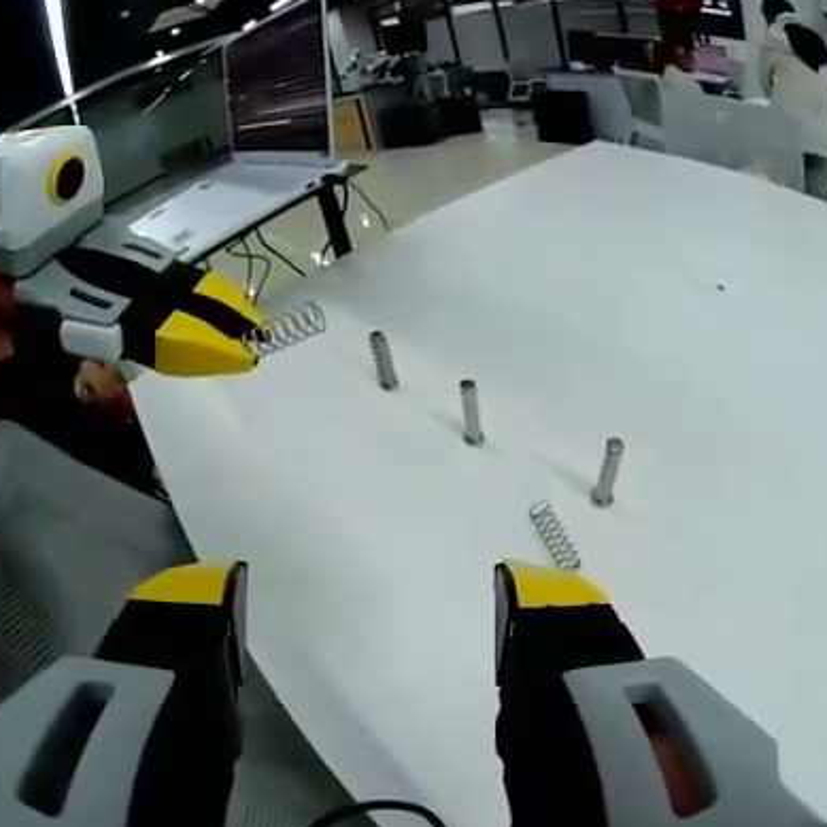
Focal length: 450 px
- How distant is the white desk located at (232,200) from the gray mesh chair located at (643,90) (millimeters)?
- 2234mm.
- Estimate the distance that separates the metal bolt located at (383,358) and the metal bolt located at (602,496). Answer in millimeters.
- 214mm.
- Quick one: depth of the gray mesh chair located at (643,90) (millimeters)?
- 1593mm.
